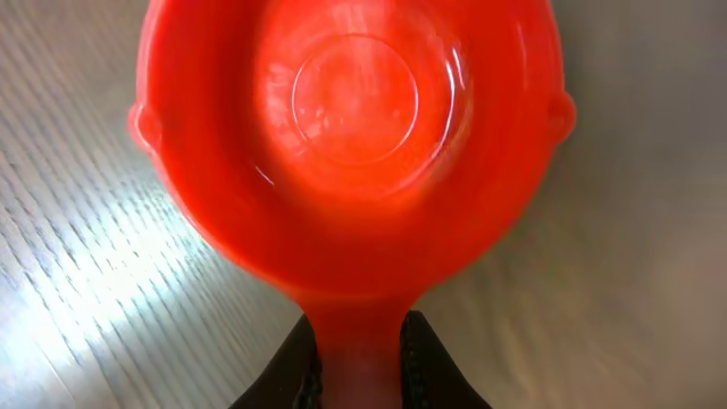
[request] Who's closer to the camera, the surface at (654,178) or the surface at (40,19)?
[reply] The surface at (40,19)
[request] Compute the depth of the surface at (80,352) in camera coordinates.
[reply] 17.6 cm
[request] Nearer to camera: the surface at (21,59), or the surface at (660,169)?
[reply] The surface at (21,59)
